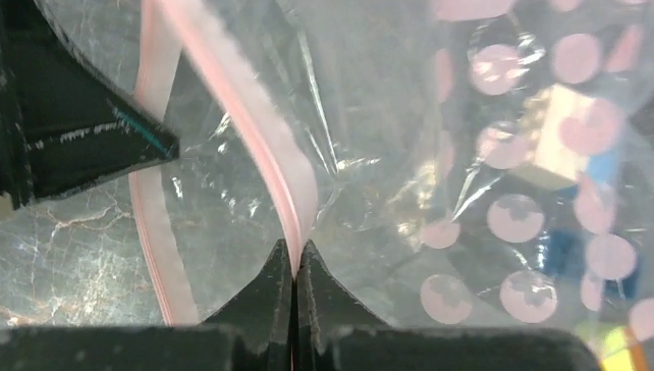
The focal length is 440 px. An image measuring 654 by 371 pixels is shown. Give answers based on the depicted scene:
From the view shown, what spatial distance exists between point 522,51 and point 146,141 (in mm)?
263

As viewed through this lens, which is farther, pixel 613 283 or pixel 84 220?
pixel 613 283

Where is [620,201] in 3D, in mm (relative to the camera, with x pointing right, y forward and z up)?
(210, 326, -12)

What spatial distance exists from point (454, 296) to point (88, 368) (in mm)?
297

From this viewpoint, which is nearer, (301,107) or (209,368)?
(209,368)

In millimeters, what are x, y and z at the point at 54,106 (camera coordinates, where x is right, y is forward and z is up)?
(-107, 166, 31)

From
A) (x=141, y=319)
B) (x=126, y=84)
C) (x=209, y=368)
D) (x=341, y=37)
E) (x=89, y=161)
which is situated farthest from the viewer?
(x=341, y=37)

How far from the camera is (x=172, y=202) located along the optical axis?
11.47 inches

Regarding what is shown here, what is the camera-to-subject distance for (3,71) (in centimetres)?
13.4

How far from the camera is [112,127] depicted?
0.617ft

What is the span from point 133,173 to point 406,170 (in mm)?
188

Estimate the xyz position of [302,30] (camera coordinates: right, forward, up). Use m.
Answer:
(-0.019, 0.322, 0.113)

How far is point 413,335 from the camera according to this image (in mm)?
33

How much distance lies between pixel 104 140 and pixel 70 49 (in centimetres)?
4.1

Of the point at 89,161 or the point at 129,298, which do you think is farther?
the point at 129,298

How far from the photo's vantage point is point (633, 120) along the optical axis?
1.193ft

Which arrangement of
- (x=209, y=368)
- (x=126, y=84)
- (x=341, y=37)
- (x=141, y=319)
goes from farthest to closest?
1. (x=341, y=37)
2. (x=126, y=84)
3. (x=141, y=319)
4. (x=209, y=368)

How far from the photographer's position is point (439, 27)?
0.329 meters

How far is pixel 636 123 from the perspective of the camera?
14.33 inches

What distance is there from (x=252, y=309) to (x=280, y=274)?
0.075 ft

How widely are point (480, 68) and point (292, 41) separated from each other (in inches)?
5.33

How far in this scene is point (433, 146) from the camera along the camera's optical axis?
319 mm

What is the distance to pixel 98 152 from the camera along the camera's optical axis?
0.185 metres
